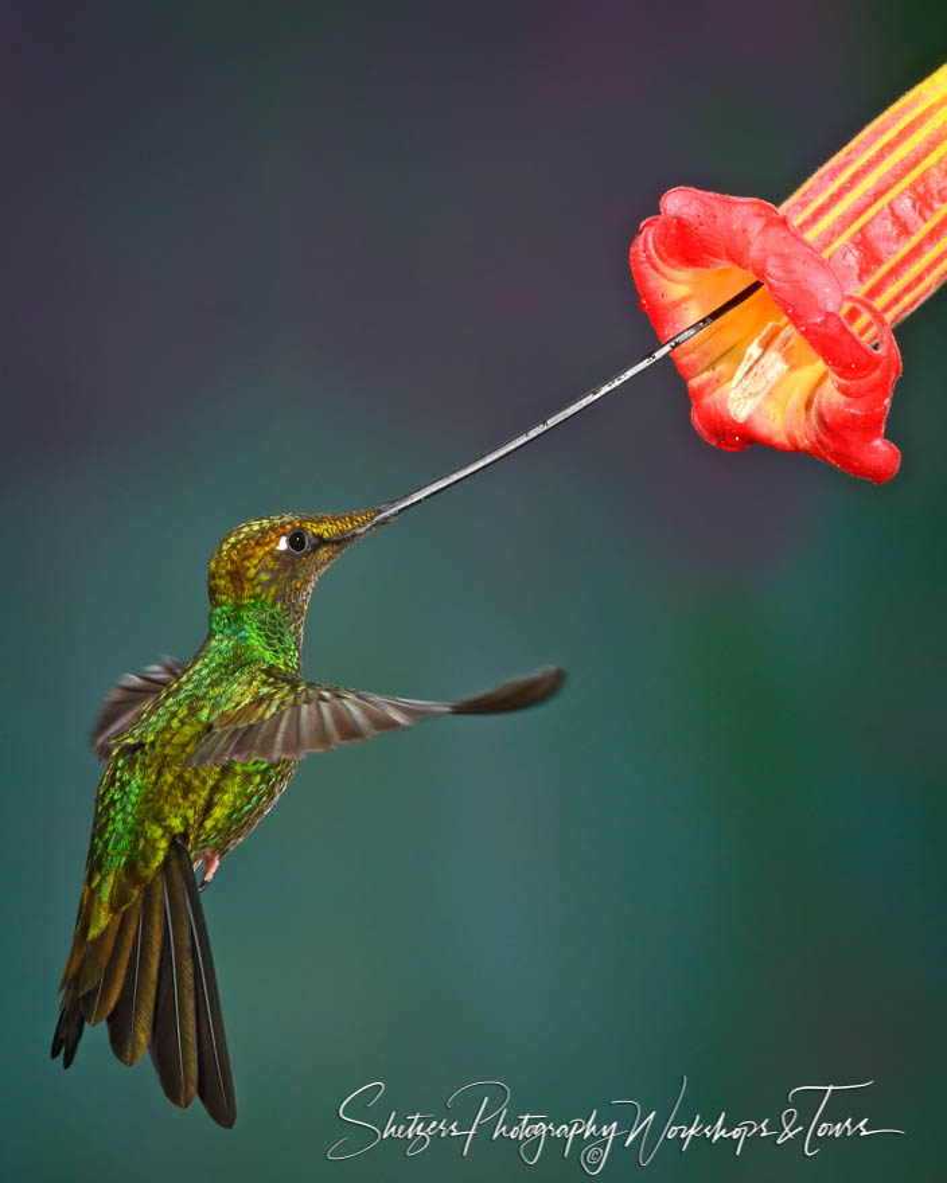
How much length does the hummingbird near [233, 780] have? 210 mm
